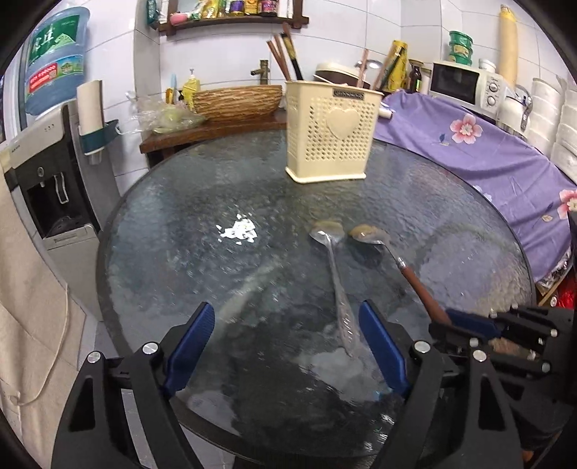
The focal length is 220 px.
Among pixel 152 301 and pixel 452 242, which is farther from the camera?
pixel 452 242

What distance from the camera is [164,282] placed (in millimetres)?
185

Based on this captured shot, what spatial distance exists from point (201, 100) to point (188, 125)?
0.364 feet

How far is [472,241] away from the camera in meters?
0.25

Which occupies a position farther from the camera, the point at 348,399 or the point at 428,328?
the point at 428,328

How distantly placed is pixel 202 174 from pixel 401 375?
40.6 centimetres

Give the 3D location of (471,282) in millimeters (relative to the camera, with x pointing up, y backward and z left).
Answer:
(-46, -190, -215)

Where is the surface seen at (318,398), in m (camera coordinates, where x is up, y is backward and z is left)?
(-0.101, -0.118, -0.020)

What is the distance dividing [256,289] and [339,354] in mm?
87

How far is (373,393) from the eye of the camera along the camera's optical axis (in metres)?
0.12

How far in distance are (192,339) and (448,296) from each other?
0.744 feet

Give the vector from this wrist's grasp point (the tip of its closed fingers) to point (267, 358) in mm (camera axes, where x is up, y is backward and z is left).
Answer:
(-46, -10, 14)

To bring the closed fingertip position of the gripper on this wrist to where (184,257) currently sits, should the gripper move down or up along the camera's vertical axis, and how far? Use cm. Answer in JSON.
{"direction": "up", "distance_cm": 2.0}

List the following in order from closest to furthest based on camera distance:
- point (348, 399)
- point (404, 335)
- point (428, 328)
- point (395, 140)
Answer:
point (404, 335)
point (348, 399)
point (428, 328)
point (395, 140)

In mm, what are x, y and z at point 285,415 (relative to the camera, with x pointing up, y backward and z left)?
(-109, -108, 1)

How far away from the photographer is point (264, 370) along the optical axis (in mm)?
133

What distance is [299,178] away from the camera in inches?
13.31

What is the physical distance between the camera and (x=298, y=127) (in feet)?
0.92

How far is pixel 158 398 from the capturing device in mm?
47

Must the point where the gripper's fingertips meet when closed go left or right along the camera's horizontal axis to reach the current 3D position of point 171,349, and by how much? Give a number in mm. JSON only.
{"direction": "left", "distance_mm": 47}

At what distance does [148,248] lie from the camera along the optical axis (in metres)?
0.22

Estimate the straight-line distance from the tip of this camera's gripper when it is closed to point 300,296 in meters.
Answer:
0.05

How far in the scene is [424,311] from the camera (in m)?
0.17

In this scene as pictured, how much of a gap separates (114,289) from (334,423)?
22.8cm

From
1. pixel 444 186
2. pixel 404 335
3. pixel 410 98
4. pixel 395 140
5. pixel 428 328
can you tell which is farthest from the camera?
pixel 410 98

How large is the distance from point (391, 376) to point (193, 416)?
0.400 feet
